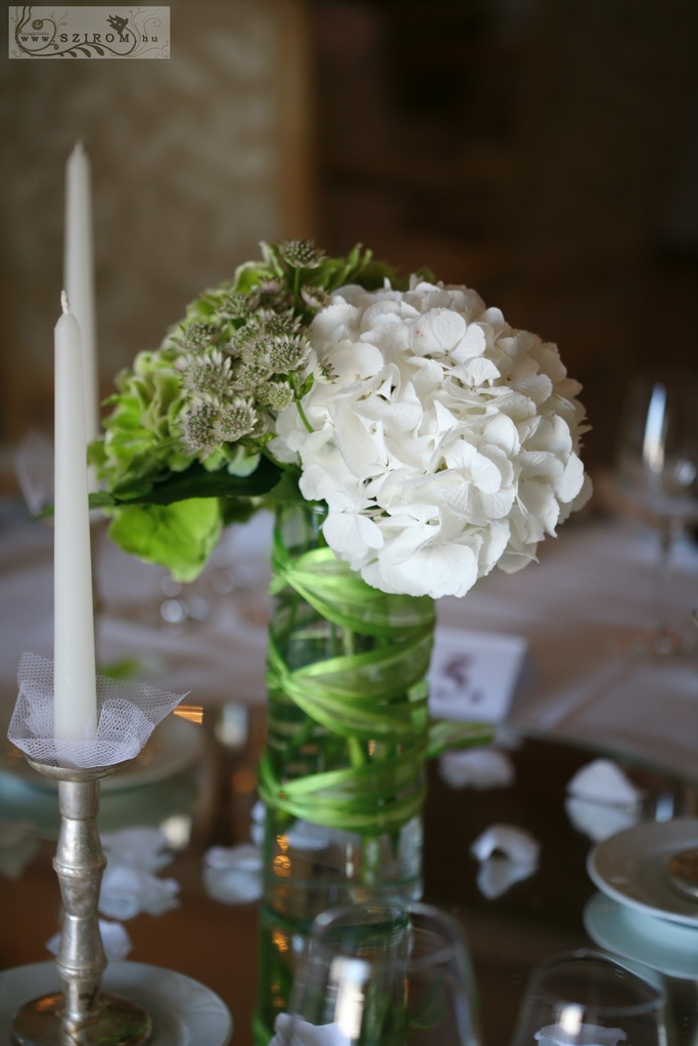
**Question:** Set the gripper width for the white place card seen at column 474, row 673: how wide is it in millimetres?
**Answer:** 81mm.

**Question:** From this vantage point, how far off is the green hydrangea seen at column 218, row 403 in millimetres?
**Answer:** 832mm.

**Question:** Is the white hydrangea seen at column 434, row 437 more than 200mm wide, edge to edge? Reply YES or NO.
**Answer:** NO.

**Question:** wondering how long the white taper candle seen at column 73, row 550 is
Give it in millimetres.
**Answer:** 201mm.

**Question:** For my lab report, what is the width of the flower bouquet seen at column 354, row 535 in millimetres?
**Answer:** 231mm.

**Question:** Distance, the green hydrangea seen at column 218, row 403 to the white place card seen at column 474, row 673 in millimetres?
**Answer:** 503mm.

